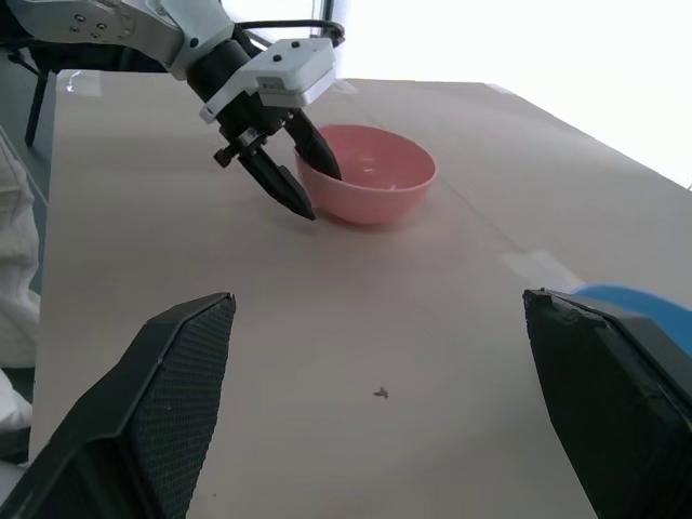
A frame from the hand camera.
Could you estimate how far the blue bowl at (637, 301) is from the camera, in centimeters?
27.1 centimeters
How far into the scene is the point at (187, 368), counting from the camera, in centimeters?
7.4 centimeters
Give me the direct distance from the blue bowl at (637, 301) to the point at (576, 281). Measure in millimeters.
134 millimeters
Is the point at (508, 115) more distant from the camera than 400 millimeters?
Yes
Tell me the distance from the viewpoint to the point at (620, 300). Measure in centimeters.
26.8 centimeters
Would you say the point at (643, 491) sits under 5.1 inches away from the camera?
Yes
